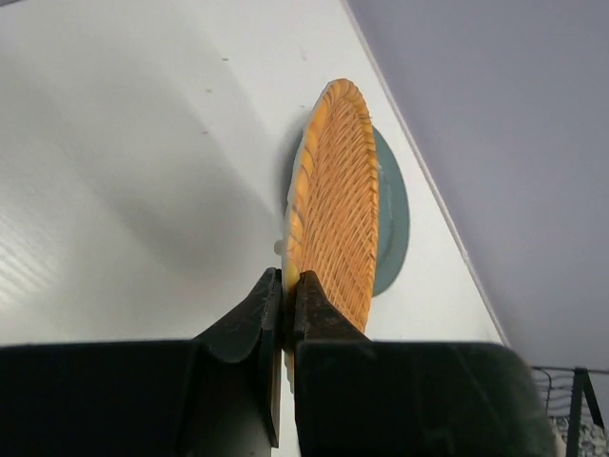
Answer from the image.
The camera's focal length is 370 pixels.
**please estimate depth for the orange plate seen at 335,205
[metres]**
Roughly 0.197 m.

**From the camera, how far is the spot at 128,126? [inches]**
Roughly 10.8 in.

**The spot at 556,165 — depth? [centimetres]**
Roughly 54.1 cm.

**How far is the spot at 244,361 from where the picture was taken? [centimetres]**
Roughly 6.4 cm.

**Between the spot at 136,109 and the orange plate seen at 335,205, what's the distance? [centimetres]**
Roughly 18.4 cm.

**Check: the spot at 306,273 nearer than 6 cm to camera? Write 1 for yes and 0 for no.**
0

